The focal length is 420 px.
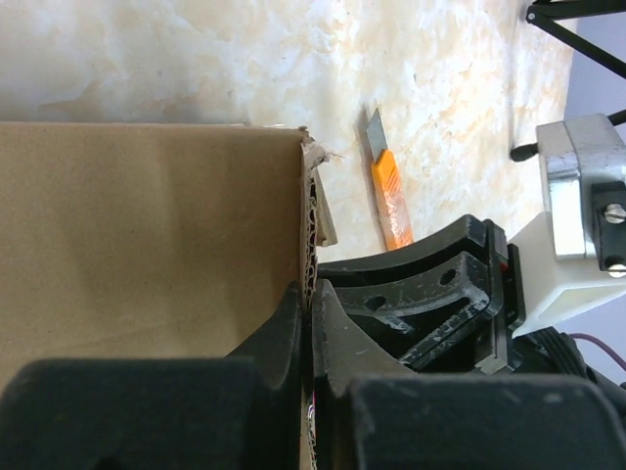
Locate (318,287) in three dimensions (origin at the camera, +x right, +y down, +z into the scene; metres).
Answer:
(0.002, 0.017, 0.136)

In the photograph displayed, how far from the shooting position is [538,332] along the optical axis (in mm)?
184

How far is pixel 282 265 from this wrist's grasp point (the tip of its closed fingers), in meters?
0.02

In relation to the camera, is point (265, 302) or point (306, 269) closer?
point (306, 269)

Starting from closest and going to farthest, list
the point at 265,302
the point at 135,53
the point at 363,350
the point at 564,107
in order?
the point at 363,350, the point at 265,302, the point at 135,53, the point at 564,107

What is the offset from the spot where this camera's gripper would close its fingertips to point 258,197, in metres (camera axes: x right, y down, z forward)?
(-0.019, -0.033, 0.003)

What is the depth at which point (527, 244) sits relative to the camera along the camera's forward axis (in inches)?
6.78

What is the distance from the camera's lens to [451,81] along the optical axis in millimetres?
397

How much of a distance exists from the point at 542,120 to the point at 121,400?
25.47 inches

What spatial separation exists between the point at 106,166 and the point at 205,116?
10.7 centimetres

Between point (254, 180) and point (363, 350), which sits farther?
point (254, 180)

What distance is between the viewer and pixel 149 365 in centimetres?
3.4

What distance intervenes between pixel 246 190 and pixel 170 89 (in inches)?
4.18

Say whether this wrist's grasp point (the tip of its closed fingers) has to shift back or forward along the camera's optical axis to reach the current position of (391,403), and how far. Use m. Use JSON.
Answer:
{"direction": "back", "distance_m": 0.116}

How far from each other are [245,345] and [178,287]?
7.3 cm

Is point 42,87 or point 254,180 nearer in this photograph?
point 254,180

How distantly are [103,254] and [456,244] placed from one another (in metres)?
0.14

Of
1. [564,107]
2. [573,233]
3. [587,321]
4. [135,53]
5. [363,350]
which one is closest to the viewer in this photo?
[363,350]

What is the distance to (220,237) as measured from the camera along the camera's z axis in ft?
0.50

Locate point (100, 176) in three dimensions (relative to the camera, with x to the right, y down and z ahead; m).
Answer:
(-0.071, -0.020, 0.141)

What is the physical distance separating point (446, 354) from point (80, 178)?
0.15 meters

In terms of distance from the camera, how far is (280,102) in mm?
271

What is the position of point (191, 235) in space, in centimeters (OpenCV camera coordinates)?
(-4.4, 0.0, 15.2)

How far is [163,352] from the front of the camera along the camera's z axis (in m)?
0.16

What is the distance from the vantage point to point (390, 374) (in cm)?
3.3

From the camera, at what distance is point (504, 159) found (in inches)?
20.13

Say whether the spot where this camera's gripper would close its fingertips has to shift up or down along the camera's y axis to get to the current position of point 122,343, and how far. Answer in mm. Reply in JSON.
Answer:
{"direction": "down", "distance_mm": 20}
